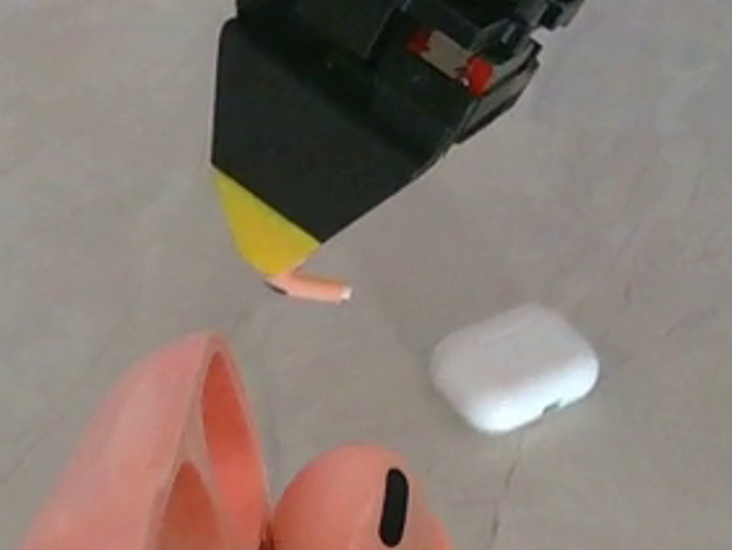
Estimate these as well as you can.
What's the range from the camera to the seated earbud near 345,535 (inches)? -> 3.6 in
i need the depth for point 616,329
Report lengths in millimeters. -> 420 mm
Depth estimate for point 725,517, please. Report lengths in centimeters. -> 35.1 cm
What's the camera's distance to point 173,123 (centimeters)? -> 51.3 cm
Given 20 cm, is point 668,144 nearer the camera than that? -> no
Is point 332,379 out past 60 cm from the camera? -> no
